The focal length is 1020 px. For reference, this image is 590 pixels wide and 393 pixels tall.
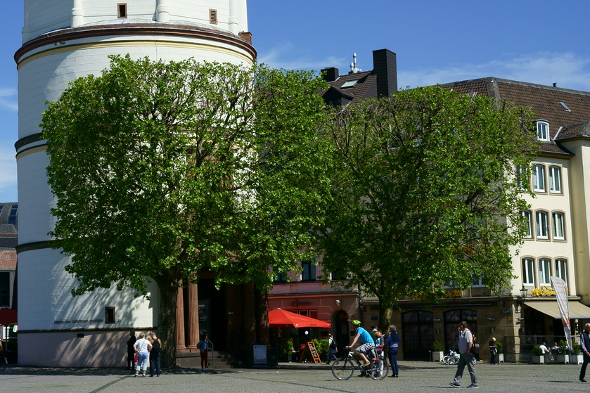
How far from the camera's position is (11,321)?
53.9 meters

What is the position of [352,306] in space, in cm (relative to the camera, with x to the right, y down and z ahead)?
(338, 656, 6184)

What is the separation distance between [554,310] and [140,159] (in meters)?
30.9

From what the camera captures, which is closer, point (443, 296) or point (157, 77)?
point (157, 77)

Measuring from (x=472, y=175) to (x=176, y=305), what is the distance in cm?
1488

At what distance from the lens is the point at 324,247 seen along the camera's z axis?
45.1 meters

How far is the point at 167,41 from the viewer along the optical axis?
4622 centimetres

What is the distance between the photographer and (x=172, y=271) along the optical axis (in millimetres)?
37988

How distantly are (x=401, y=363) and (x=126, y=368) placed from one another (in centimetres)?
1713

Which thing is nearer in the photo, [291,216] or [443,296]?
[291,216]

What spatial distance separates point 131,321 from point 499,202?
1727cm

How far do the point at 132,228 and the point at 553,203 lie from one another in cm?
3363

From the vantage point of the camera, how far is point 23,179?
4796 cm

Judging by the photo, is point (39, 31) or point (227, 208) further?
point (39, 31)

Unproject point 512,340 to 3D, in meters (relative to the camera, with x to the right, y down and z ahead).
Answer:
(11.69, 7.78, 57.25)

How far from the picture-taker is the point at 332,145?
4072cm

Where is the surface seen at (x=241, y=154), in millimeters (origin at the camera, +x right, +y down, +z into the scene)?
(-2015, -1590, 38401)

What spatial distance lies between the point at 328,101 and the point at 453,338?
1821 centimetres

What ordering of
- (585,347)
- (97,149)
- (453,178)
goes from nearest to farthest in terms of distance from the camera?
(585,347)
(97,149)
(453,178)

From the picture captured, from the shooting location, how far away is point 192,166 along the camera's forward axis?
123ft

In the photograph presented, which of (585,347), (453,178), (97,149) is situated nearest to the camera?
(585,347)

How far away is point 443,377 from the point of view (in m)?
35.0

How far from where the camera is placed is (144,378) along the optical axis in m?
35.2
